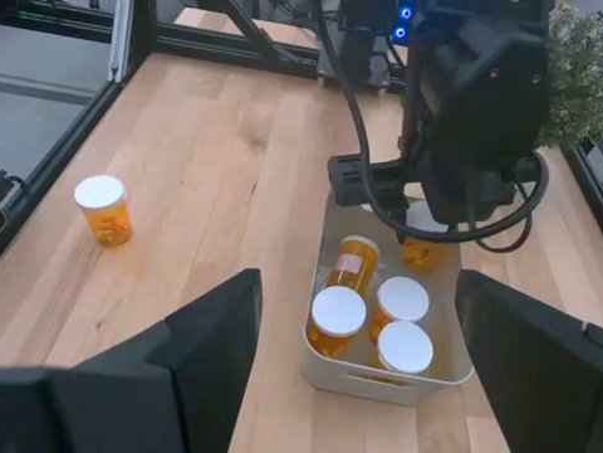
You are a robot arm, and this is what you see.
(1) Work out how far the spot at pixel 372,419 is from the camera's viewpoint.
(A) 35.2 centimetres
(B) 84.0 centimetres
(C) 54.4 centimetres
Solution: A
(2) Tell me the distance from the viewpoint to the spot at pixel 290,86.
(A) 99.3 centimetres
(B) 67.7 centimetres
Solution: B
(3) How much extra distance from the camera does the spot at pixel 18,149 have compared with the spot at pixel 179,327?
(A) 58.1 centimetres
(B) 95.0 centimetres
(C) 155.2 centimetres
Solution: C
(4) Which has the larger depth value, the spot at pixel 451,251 or the spot at pixel 396,67?
(A) the spot at pixel 396,67
(B) the spot at pixel 451,251
Solution: A
(5) Please report the distance between the lens and the spot at pixel 407,331.
(A) 17.2 centimetres
(B) 33.4 centimetres
Solution: B
